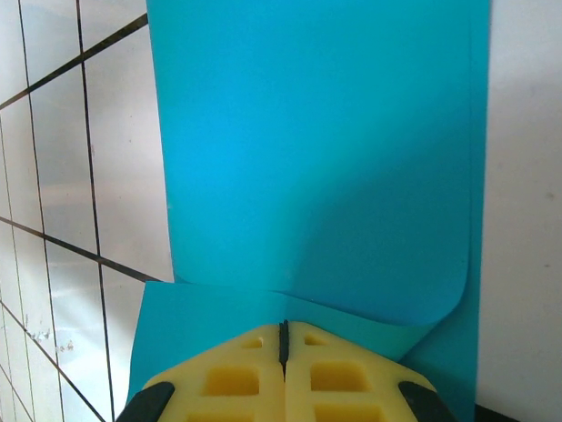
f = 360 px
**Question:** Calculate the distance from the spot at pixel 111,236 to the spot at pixel 236,262. I need it in inches. Number only.
**Answer:** 3.7

**Question:** Which of the spot at pixel 63,312 and the spot at pixel 175,155 is the camera farther from?
**Answer:** spot at pixel 63,312

**Question:** Give the depth of the spot at pixel 168,244 relative to the camera. I need it in inches. Number only.
**Answer:** 5.3

**Question:** distance camera the spot at pixel 236,262
I need it in inches. Number only.
**Answer:** 4.2

**Question:** I'd like to know which is nearer the camera: the spot at pixel 28,193 or the spot at pixel 111,236.
**Answer:** spot at pixel 111,236

**Question:** How far is the spot at pixel 338,145 from me, looking through this camera in inches? Number only.
**Answer:** 3.1

